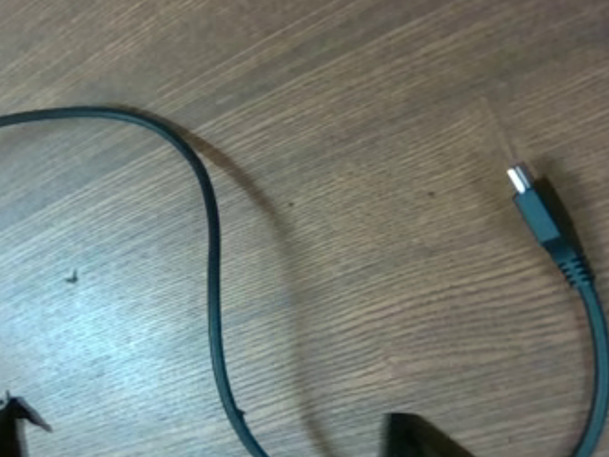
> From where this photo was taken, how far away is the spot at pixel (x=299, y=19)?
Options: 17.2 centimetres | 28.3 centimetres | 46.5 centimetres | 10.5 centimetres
28.3 centimetres
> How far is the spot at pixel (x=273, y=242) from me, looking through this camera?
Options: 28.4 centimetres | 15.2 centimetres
28.4 centimetres
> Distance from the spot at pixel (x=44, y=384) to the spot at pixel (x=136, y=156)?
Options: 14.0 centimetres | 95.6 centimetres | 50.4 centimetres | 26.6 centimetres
14.0 centimetres
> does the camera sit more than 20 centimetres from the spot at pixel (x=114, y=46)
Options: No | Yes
Yes
